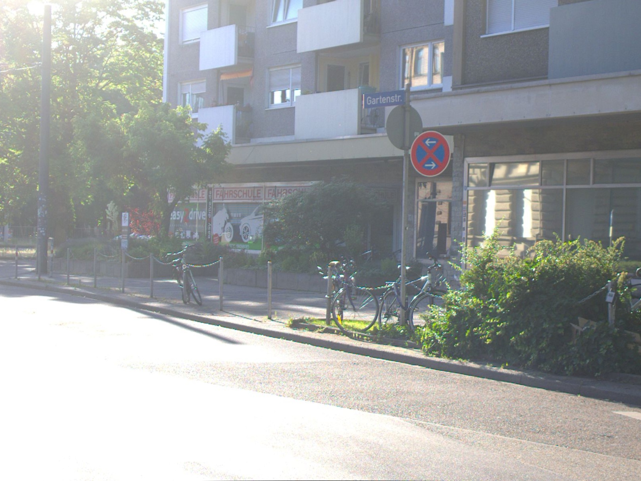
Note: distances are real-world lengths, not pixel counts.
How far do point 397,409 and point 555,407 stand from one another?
1.62m

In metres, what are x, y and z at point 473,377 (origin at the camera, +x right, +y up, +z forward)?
(1.67, -1.48, 14.99)

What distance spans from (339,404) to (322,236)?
69.0ft

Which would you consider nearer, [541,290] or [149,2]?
[541,290]

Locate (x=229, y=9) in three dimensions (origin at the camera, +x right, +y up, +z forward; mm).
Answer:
(-3269, 8244, 49386)

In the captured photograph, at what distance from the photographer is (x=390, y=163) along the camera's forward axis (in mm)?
40676

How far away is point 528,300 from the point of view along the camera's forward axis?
598 inches

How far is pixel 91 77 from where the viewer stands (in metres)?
65.2

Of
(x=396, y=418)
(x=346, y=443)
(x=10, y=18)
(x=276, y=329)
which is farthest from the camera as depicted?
(x=10, y=18)

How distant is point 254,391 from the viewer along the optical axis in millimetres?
12949

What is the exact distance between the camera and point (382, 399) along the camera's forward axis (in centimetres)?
1261

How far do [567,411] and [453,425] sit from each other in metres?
1.53

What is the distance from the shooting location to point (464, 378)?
586 inches

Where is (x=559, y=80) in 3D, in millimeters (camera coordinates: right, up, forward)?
(4203, 2784, 24104)

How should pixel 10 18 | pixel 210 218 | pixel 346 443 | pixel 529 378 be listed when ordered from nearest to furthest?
1. pixel 346 443
2. pixel 529 378
3. pixel 210 218
4. pixel 10 18

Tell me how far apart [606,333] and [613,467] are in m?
5.32

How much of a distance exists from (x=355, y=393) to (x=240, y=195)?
3567cm

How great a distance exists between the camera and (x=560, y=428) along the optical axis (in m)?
11.0

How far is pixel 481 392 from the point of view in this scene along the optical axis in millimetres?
13586

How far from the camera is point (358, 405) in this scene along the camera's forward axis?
477 inches

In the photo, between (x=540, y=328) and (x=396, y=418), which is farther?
(x=540, y=328)

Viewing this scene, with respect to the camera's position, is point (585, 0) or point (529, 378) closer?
point (529, 378)

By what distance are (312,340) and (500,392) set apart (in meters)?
6.14
